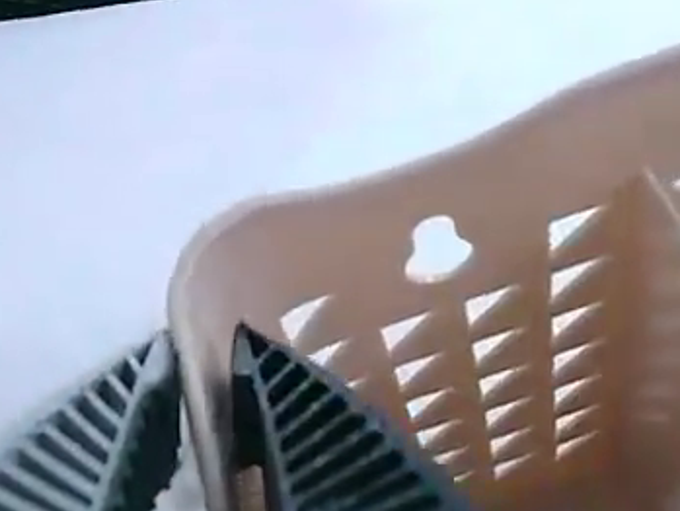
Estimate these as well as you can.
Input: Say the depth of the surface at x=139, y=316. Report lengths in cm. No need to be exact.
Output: 31 centimeters
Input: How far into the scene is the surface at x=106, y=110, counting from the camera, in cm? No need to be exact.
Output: 36 centimeters
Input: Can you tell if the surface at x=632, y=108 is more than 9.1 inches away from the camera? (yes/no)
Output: no
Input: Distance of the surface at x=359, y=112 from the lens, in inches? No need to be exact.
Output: 15 inches
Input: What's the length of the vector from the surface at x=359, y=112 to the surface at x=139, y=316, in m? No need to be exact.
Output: 0.13 meters
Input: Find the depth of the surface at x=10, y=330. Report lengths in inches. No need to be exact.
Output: 12 inches
